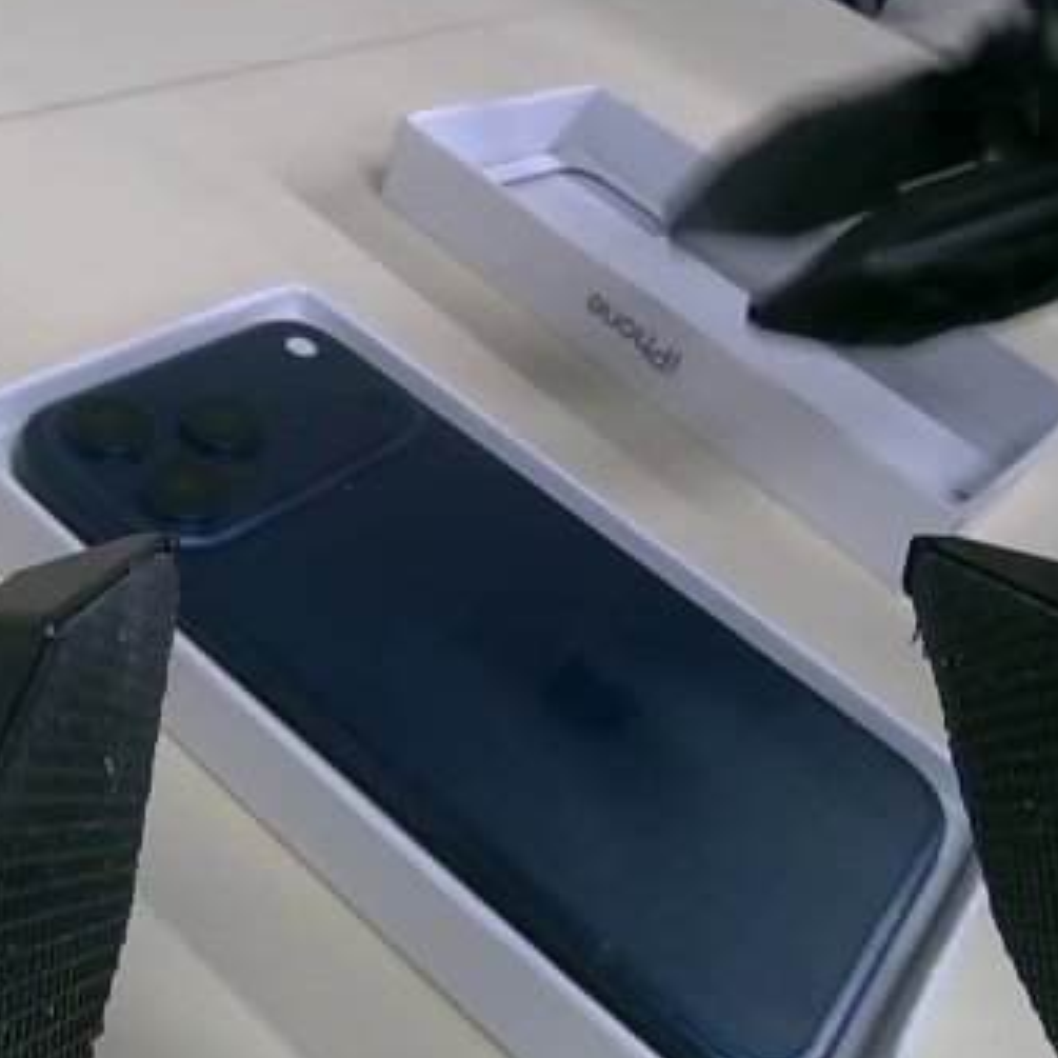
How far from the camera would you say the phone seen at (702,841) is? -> Looks like 7.2 inches.
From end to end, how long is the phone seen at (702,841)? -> Around 6.0 inches long.
